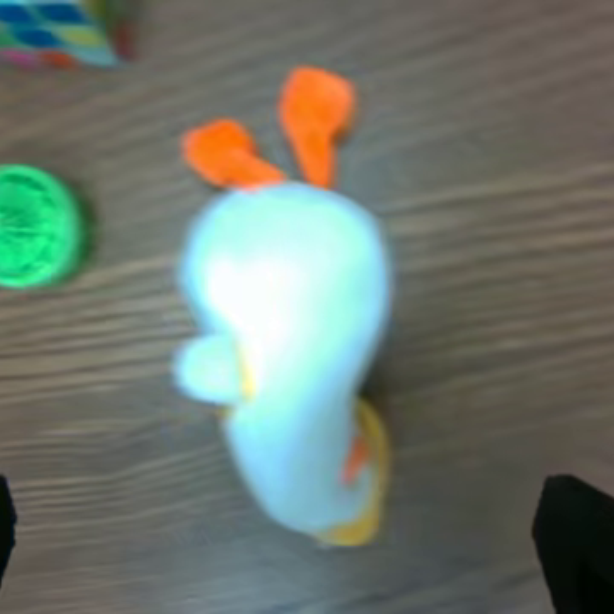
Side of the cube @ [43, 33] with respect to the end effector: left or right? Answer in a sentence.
To center on the cube @ [43, 33], the arm must translate left.
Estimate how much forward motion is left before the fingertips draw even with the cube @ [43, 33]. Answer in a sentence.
The forward offset of the cube @ [43, 33] from the gripper's fingertips along the gripper's axis is 17.4 centimeters.
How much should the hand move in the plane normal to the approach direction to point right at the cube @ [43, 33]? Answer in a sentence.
The sideways and vertical offset from the gripper's axis to the cube @ [43, 33] is 9.0 centimeters left and 7.9 centimeters up.
